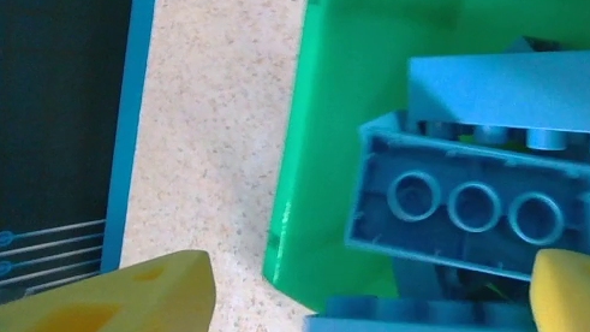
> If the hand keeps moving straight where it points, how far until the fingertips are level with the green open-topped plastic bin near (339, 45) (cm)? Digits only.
7.7
